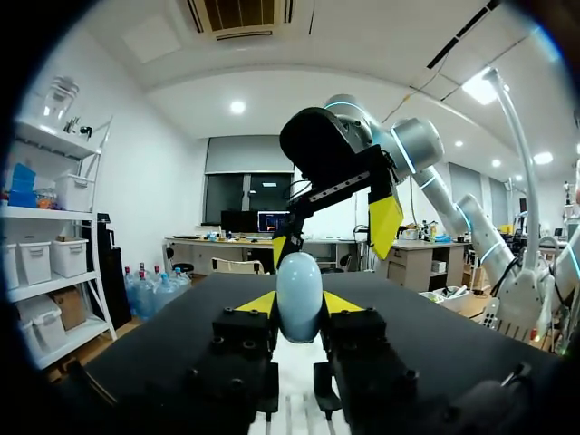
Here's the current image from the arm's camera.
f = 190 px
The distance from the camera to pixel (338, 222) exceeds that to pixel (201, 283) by 2.5 metres.
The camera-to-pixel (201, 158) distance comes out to 3.0 metres.
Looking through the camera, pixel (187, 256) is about 2.8 metres away.
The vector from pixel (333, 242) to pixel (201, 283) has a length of 2.1 metres.
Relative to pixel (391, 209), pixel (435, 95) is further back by 1.5 metres.
